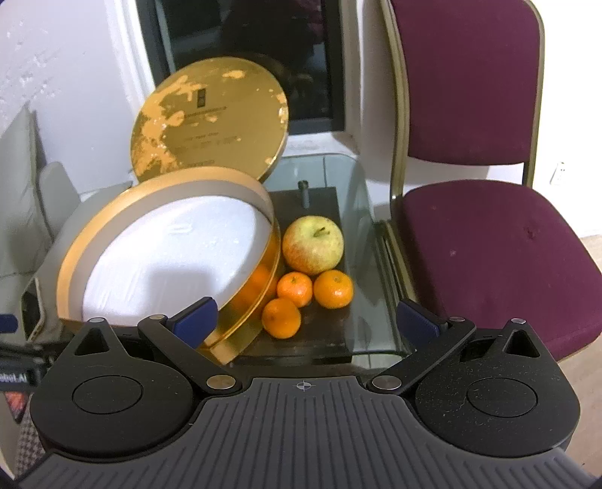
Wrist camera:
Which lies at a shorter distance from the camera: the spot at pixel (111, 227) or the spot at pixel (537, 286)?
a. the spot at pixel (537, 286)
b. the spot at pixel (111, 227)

a.

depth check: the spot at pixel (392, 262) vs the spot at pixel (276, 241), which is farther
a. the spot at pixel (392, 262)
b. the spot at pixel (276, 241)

a.

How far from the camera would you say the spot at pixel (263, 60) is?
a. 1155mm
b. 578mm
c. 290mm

b.

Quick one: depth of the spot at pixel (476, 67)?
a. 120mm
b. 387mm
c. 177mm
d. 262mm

b.

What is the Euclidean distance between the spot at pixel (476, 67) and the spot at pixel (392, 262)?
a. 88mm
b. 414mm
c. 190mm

b.

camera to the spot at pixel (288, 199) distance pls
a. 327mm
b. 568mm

b.

